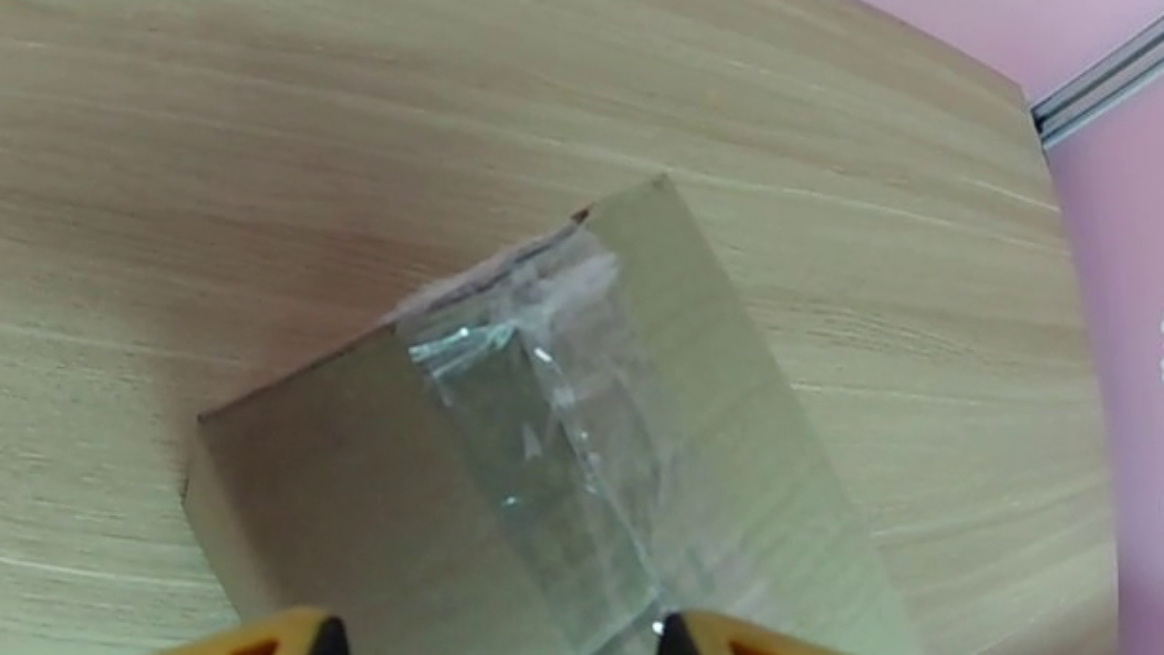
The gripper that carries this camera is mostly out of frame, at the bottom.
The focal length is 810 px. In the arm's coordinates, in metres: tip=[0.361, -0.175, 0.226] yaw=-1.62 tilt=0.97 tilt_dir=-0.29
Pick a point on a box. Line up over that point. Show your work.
Box: at (567, 449)
Spot straight below the gripper: (405, 628)
Error right in the picture ≈ 0.032 m
Error up in the picture ≈ 0.037 m
Picture right, in the arm's axes = (cos(yaw), sin(yaw)) = (cos(-1.62), sin(-1.62)) = (-0.049, -0.999)
Picture up, in the arm's axes = (-sin(yaw), cos(yaw)) = (0.999, -0.049)
Move = error right × picture right + error up × picture up = 0.032 × (-0.049, -0.999) + 0.037 × (0.999, -0.049) = (0.035, -0.034) m
New position = tip + move = (0.361, -0.175) + (0.035, -0.034) = (0.396, -0.209) m
Distance to move = √(0.035² + (-0.034)²) = 0.049 m
Already lined up (within 0.02 m)? 0.049 ≥ 0.02, so no
